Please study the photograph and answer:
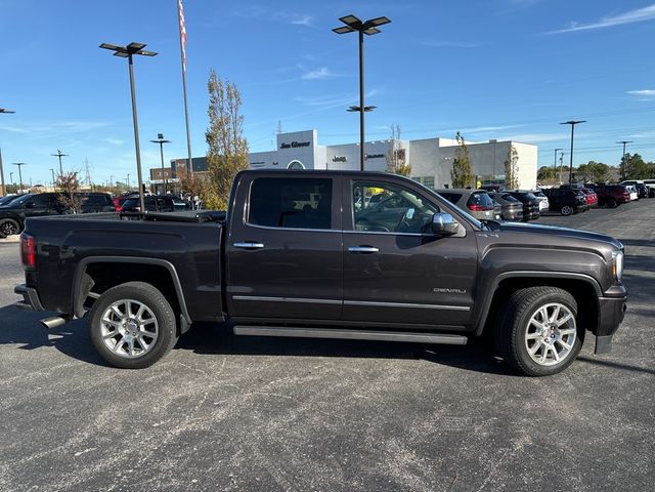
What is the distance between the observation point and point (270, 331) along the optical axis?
450 cm

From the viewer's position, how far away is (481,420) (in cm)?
366

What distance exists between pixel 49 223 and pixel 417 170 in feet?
188

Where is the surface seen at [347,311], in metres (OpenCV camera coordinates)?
(0.19, 0.60, 4.49)

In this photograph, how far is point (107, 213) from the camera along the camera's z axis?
6004mm

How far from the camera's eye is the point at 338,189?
15.1 ft

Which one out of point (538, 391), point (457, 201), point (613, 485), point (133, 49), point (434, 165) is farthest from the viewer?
point (434, 165)

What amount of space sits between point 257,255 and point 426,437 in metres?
2.12

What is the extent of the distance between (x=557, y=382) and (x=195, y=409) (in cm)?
315

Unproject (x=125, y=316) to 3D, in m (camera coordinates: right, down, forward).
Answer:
(-1.95, 0.68, 4.65)

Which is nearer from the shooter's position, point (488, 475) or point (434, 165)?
point (488, 475)

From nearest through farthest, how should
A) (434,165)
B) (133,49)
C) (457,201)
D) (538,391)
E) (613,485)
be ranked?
(613,485) → (538,391) → (457,201) → (133,49) → (434,165)

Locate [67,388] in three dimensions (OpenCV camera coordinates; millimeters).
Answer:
(-2286, 1253, 4238)

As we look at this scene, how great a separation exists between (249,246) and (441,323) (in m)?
1.92

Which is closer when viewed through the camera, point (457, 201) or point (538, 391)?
point (538, 391)

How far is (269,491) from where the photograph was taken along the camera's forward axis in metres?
2.83

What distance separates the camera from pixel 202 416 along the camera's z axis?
3.73 m

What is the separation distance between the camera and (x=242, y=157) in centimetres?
1950

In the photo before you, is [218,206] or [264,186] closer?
[264,186]

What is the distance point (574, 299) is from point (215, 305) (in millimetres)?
3362

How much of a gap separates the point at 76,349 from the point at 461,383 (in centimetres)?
405

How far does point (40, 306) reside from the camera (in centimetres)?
476

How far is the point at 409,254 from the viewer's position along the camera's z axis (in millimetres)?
4352
